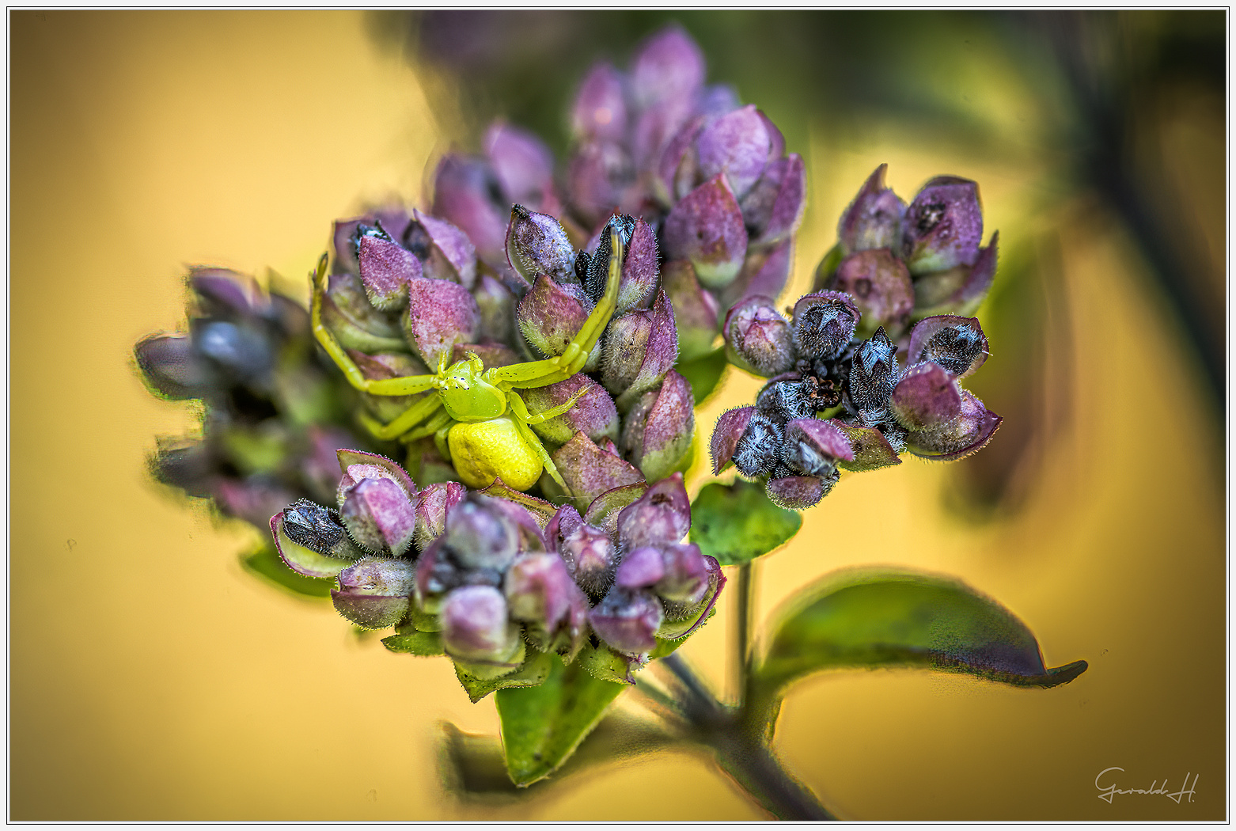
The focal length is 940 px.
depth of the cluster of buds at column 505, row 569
Depth: 3.5 centimeters.
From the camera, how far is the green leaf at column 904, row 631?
Close to 4.8 centimeters.
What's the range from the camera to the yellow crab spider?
Around 4.2 centimeters.
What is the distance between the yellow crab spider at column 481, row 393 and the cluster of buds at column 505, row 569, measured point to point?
Estimated: 1.0 centimeters.
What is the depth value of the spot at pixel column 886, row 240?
4.7 centimeters or so.
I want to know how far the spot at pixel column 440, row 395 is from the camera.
Approximately 4.3 centimeters.
